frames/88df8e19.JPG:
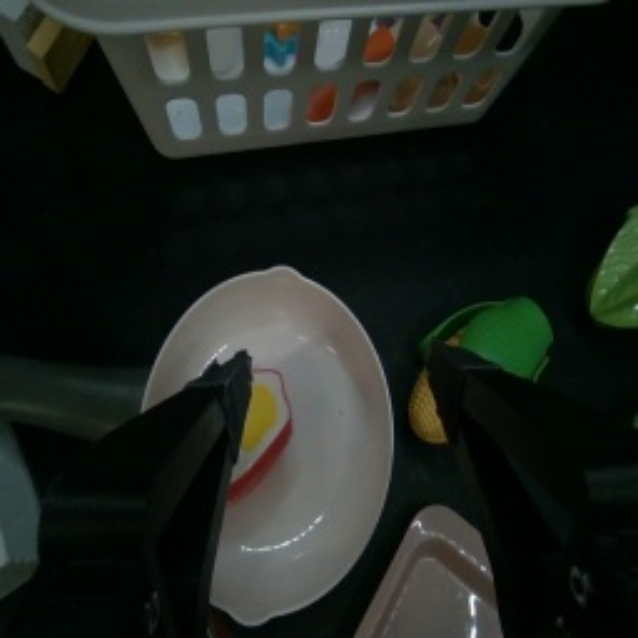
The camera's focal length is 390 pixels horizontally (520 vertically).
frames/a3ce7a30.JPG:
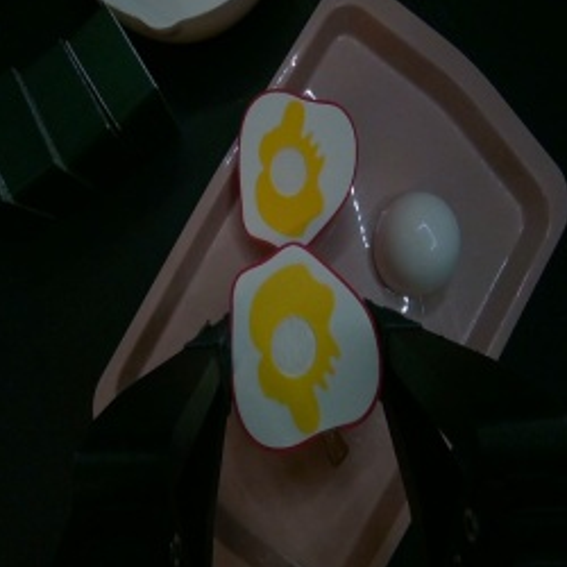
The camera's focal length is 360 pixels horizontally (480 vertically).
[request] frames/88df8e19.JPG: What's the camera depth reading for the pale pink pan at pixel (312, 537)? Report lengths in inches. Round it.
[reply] 7 in
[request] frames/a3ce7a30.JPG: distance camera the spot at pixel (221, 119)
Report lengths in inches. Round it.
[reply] 7 in
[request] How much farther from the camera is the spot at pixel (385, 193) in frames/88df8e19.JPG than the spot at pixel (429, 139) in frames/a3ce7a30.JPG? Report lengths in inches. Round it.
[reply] 3 in
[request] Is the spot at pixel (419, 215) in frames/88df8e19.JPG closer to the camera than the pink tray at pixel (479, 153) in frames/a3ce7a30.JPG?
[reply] No
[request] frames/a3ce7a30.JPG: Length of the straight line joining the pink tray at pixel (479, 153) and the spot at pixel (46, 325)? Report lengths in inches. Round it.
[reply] 9 in
